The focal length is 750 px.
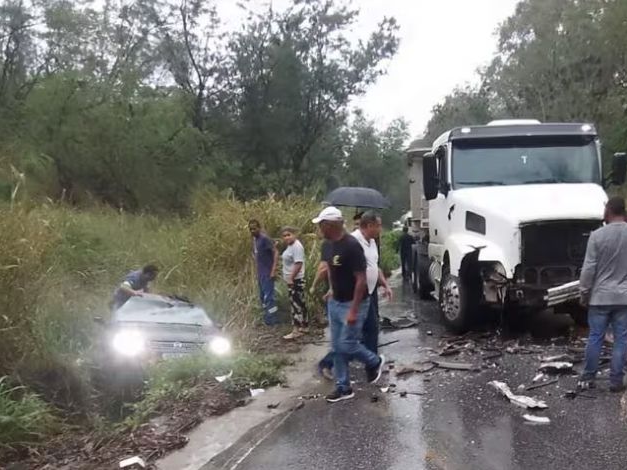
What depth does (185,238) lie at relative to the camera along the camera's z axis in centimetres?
1603

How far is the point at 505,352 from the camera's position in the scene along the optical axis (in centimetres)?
892

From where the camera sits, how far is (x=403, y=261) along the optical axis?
19349mm

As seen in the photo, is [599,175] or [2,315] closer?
[2,315]

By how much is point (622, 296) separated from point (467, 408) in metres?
1.70

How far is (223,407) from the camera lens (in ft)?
23.8

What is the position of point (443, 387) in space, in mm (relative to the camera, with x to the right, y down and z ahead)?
(1308, 1536, 7615)

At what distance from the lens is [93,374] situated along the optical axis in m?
8.59

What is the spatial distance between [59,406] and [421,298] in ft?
30.0

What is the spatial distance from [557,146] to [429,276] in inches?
172

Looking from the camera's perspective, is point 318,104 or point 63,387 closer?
point 63,387

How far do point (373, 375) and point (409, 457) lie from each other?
224cm

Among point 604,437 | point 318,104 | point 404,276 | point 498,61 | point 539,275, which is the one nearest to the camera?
point 604,437

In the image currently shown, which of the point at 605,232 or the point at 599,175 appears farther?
the point at 599,175

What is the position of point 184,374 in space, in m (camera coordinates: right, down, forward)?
(-1.38, 1.49, 8.04)

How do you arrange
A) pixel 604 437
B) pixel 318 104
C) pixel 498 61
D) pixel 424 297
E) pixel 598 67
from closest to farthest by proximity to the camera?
pixel 604 437, pixel 424 297, pixel 598 67, pixel 318 104, pixel 498 61

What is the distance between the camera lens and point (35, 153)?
64.7 feet

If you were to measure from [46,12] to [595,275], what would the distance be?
20.3 metres

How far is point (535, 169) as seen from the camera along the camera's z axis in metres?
10.7

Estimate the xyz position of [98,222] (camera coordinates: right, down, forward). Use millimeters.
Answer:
(-5031, -293, 17525)

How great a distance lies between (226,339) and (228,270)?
494 cm

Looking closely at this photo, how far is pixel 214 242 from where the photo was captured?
1502cm

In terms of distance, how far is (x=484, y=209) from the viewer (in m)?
9.95
